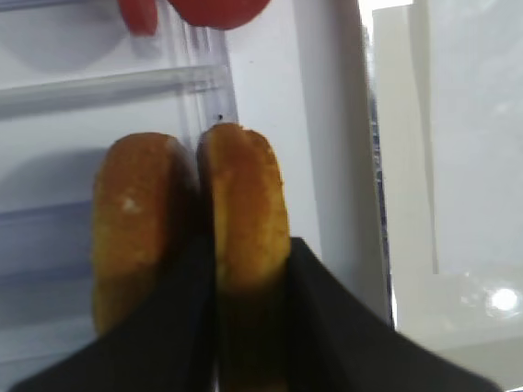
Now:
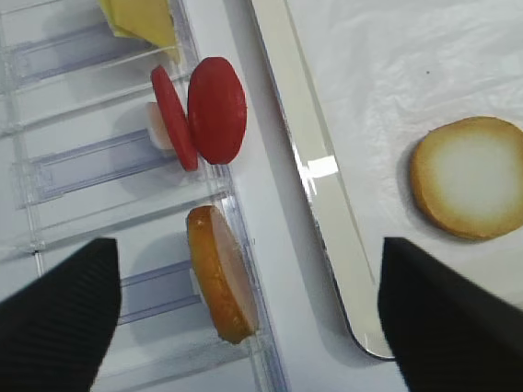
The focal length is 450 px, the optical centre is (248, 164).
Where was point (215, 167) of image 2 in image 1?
[191, 26]
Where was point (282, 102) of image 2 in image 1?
out of view
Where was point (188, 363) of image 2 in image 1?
hidden
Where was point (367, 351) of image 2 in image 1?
hidden
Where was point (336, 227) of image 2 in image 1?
[395, 179]
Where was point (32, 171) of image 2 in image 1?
out of view
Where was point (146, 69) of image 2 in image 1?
out of view
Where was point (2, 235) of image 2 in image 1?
out of view
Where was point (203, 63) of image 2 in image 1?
out of view
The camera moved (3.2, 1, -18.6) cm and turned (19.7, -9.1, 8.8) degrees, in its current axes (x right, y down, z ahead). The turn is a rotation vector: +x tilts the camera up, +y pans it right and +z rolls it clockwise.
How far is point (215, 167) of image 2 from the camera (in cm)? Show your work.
Same point in image 1: (191, 26)
Lens distortion: small
Without the rotation = (191, 26) rotated by (-19.7, 9.1, -8.8) degrees = (256, 189)
Disparity in x = 256 - 215 = 41 px
Pixels from centre = 256 - 248 = 8 px
Depth = (focal length * move right - pixels from centre * move ahead) / disparity = (450 * 3.2 - 8 * (-18.6)) / 41 = (1440 - (-148.8)) / 41 = 1588.8 / 41 = 38.8 cm
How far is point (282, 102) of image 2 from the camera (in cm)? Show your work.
Same point in image 1: out of view, so can't triangulate
Depth ≈ 37.7 cm
